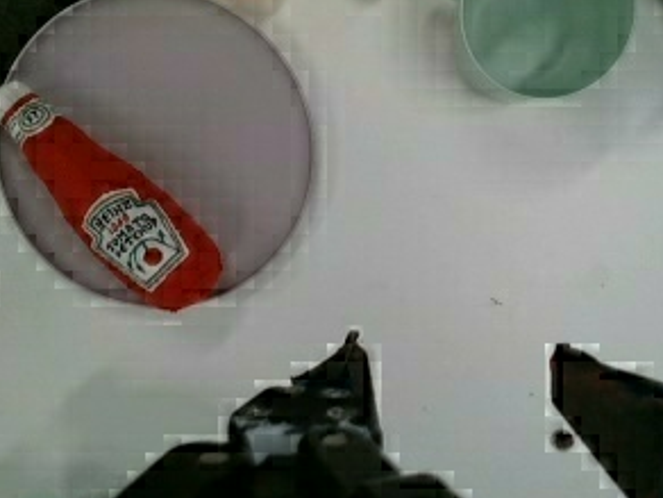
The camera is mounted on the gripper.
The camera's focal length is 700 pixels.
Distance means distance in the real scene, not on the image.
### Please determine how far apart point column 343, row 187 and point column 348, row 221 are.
2.8 cm

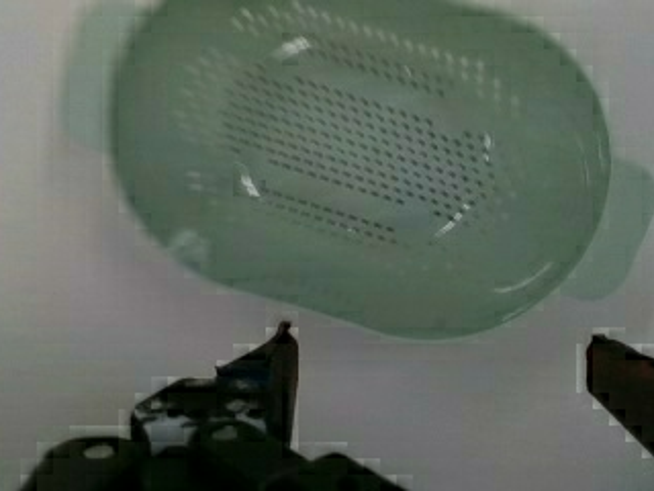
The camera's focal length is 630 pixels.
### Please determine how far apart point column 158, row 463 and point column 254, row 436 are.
1.6 cm

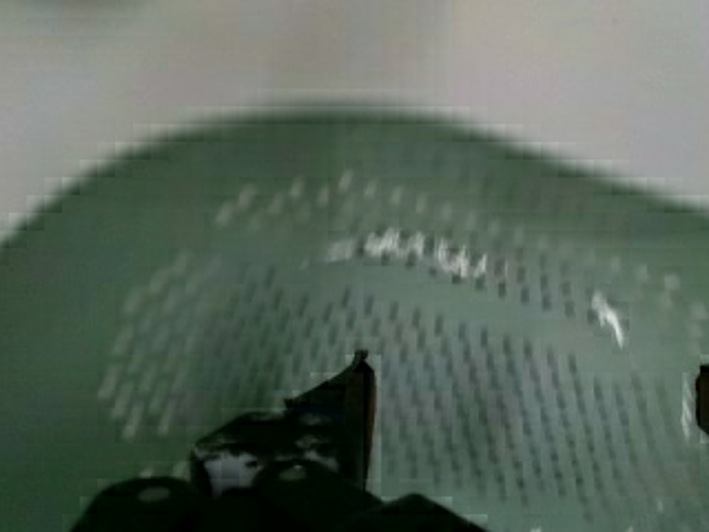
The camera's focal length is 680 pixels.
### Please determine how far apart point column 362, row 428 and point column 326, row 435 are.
1.0 cm

